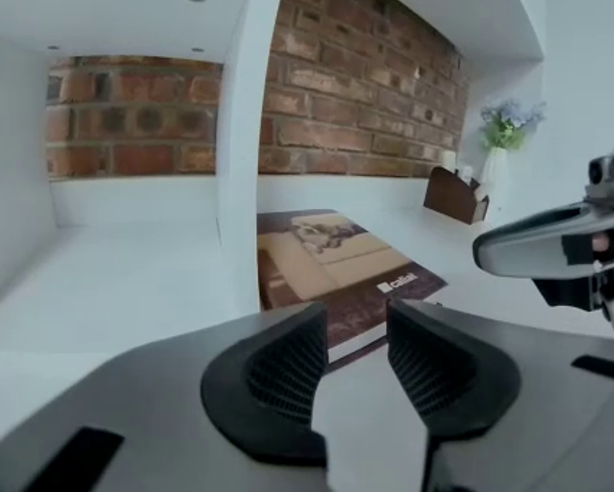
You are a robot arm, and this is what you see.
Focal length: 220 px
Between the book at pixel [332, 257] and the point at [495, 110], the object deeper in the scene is the point at [495, 110].
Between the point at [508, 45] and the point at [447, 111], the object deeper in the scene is the point at [447, 111].
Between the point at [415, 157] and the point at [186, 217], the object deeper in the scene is the point at [415, 157].
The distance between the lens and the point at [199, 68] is 0.284 metres.
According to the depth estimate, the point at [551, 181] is 0.325 metres from the camera.
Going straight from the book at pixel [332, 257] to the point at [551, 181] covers 0.625 metres.
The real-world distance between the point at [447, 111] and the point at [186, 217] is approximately 0.786 metres.
